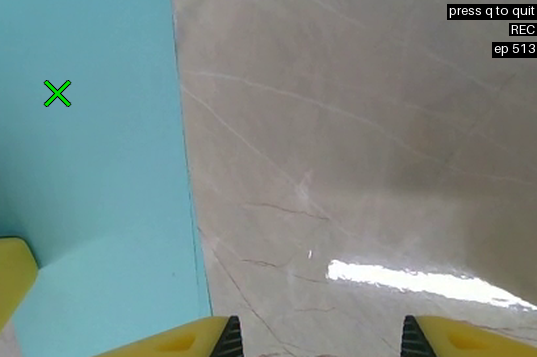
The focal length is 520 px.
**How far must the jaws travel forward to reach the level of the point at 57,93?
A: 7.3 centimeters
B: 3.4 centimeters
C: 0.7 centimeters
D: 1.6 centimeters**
A

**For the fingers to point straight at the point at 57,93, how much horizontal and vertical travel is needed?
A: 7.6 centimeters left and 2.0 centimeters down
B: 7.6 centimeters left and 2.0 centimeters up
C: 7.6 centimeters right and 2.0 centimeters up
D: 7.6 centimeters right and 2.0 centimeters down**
B

